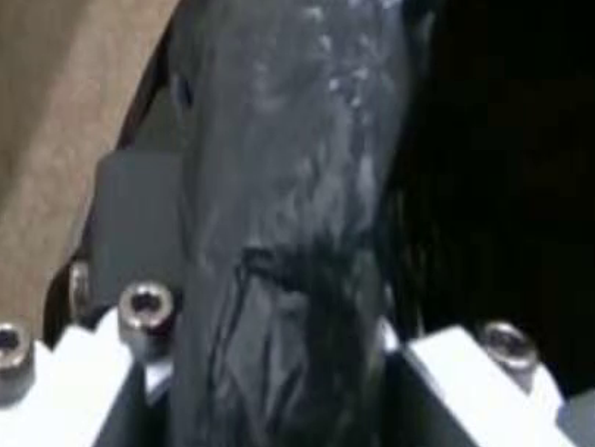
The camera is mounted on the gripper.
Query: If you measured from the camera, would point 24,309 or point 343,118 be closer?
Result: point 343,118
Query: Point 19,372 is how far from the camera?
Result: 87 mm
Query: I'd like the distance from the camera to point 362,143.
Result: 79 mm
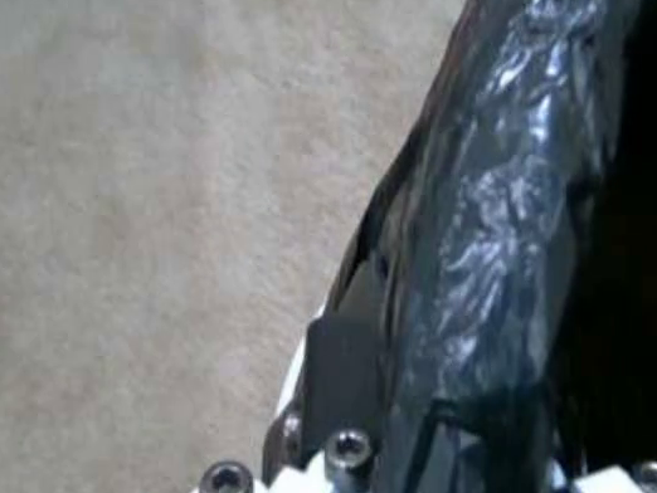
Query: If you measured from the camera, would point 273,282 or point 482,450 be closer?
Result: point 482,450
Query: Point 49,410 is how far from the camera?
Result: 489 mm
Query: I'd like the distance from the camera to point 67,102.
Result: 644 mm
